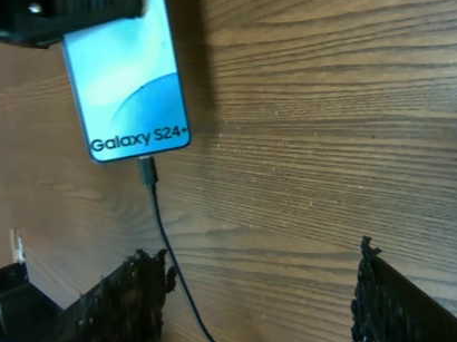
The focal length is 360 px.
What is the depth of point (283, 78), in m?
0.257
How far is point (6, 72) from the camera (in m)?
0.661
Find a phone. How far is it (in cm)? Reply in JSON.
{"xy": [119, 57], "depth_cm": 25.8}
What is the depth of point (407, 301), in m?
0.067
